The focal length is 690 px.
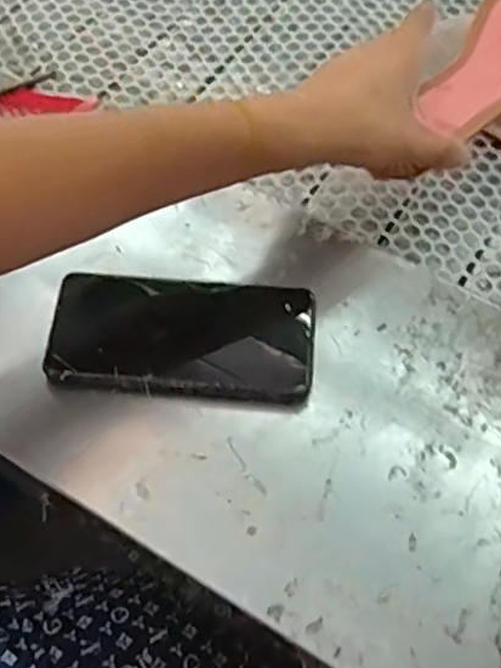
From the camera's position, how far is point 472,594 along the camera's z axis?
36.2cm

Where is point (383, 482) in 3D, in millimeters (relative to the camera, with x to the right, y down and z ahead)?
(78, 87, 396)

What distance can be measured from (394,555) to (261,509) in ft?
0.256

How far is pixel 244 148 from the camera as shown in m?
0.388

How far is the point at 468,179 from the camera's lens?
21.19 inches

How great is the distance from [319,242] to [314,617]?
0.245m

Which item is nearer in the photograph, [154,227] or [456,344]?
[456,344]

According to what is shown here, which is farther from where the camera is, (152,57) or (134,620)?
(152,57)

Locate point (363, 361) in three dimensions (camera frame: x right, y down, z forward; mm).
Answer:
(71, 18, 439)

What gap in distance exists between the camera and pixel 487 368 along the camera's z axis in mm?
433

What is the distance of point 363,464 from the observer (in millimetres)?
402

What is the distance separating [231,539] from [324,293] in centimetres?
17.5

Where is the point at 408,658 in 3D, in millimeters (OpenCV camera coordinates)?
(82, 168, 343)

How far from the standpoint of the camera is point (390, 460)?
1.323 ft

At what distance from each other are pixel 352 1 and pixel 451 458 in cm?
44.9

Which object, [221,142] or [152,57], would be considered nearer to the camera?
[221,142]

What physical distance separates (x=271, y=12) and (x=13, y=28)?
0.223 m

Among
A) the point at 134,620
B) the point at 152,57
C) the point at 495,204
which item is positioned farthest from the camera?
the point at 152,57

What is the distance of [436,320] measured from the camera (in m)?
0.449

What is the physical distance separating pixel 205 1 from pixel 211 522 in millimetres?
485

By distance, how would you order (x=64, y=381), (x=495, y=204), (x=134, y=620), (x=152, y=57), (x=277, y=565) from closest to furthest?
(x=277, y=565), (x=64, y=381), (x=134, y=620), (x=495, y=204), (x=152, y=57)

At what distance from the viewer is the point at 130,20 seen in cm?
64.7

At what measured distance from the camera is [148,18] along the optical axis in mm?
648
